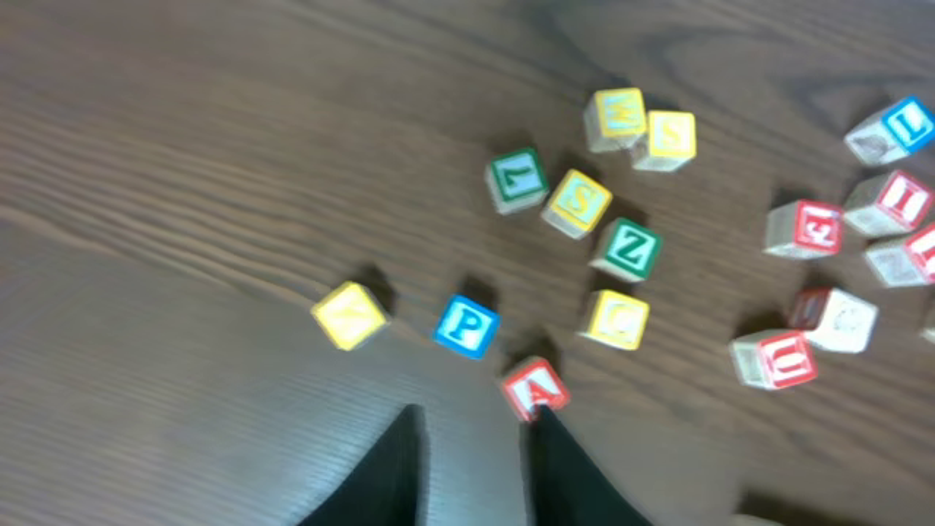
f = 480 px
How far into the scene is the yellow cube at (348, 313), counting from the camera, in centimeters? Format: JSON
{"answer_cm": 28.4}

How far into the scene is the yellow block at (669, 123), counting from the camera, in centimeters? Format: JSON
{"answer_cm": 30.5}

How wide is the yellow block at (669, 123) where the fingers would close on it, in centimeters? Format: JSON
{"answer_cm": 2.9}

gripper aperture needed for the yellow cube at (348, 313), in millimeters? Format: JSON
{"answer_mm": 35}

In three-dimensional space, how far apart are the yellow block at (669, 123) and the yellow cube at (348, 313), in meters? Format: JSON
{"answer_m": 0.235}

